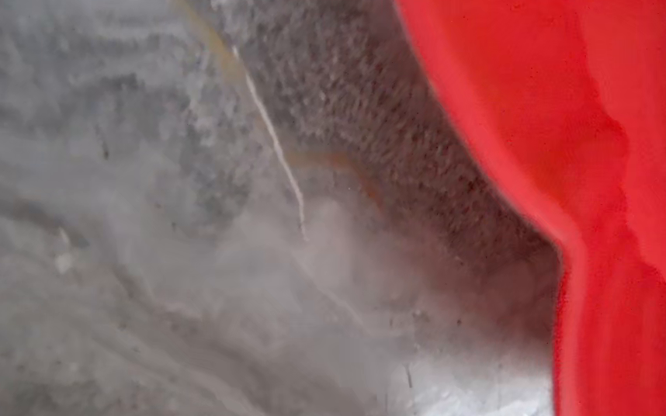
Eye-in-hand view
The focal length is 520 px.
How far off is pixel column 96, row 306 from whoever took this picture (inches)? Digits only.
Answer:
3.9
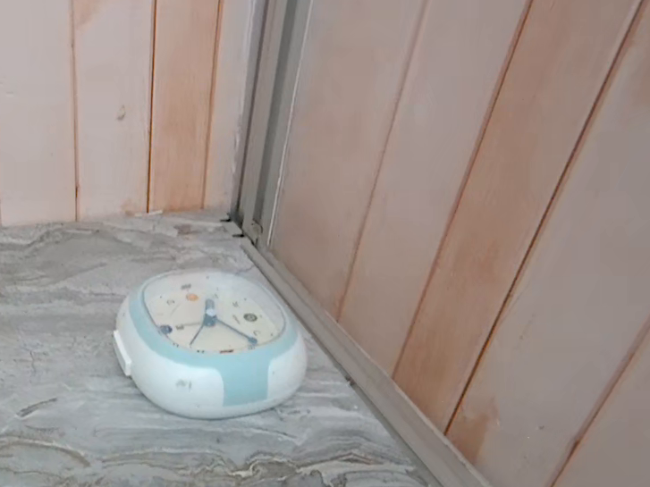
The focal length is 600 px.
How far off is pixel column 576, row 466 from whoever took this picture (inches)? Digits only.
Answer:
13.9
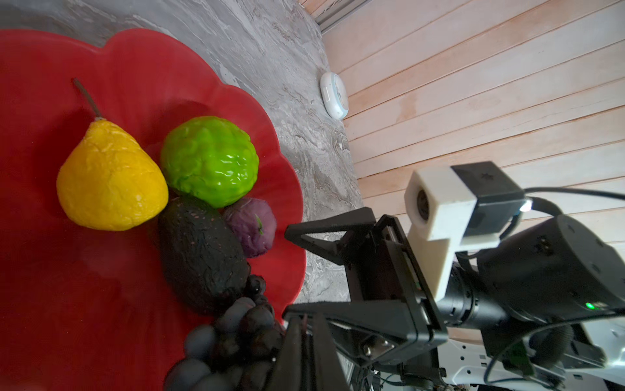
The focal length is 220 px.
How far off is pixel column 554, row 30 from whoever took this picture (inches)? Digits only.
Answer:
18.4
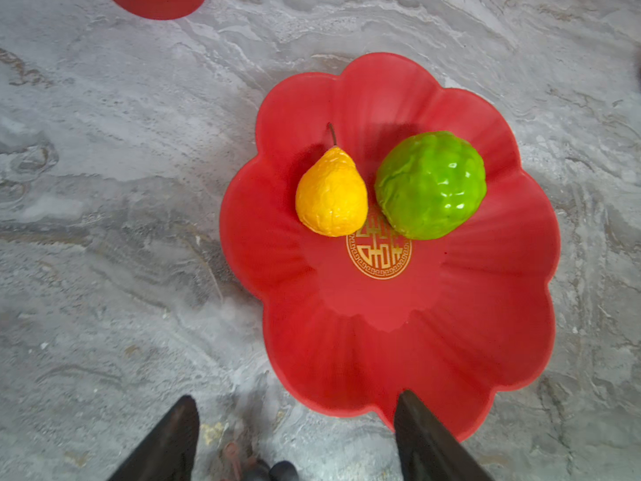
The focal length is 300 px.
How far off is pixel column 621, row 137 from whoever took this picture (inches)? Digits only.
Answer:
15.2
